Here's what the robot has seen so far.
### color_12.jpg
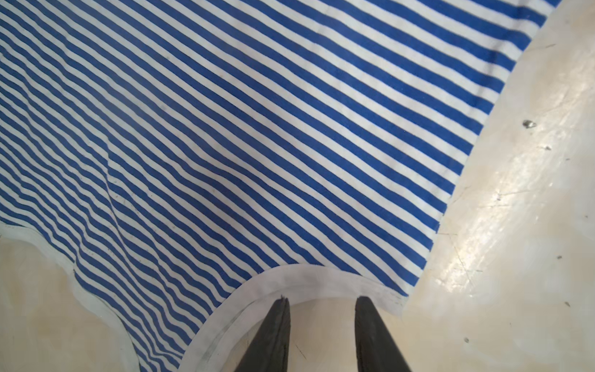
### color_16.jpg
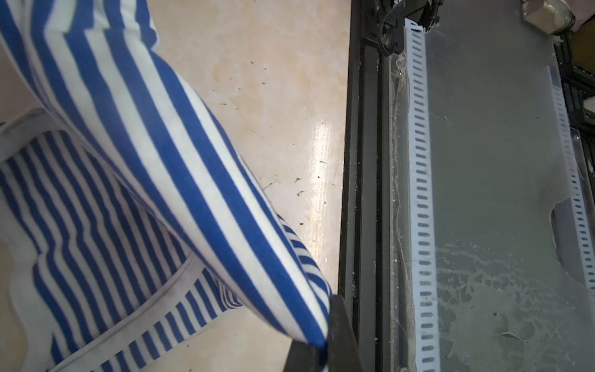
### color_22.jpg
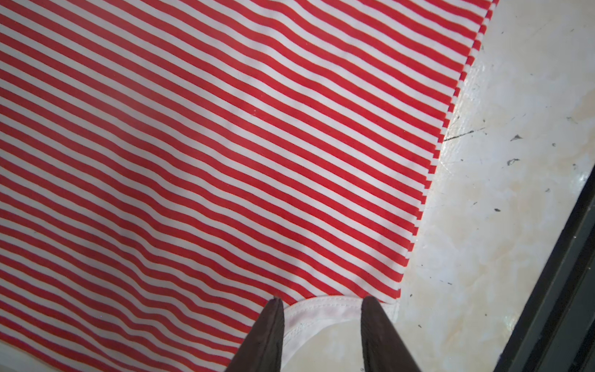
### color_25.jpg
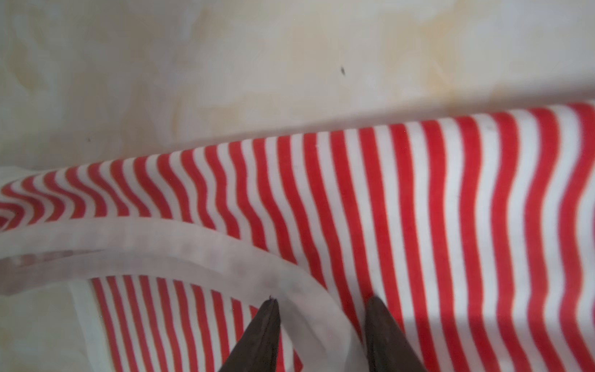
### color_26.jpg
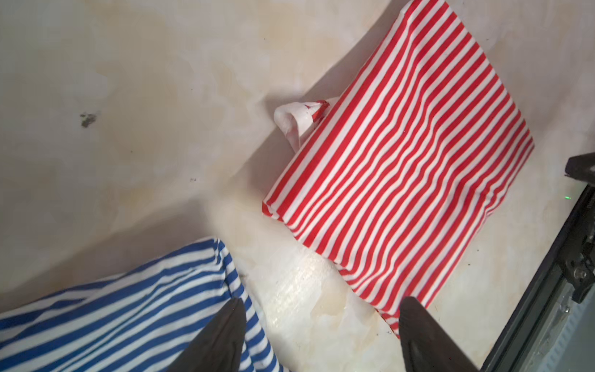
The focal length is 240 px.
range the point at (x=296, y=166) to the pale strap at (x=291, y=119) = 3.5 cm
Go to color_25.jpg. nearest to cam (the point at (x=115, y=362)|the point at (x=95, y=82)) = the point at (x=95, y=82)
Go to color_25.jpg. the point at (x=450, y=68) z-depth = 7.0 cm
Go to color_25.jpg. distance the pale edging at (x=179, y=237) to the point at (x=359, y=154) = 8.0 cm
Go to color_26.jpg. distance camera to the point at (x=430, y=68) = 18.8 cm
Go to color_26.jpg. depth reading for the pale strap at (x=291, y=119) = 16.9 cm
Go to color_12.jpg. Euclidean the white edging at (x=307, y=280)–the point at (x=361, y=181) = 6.7 cm
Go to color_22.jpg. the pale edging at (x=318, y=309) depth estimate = 16.5 cm
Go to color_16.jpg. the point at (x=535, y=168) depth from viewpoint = 39.3 cm
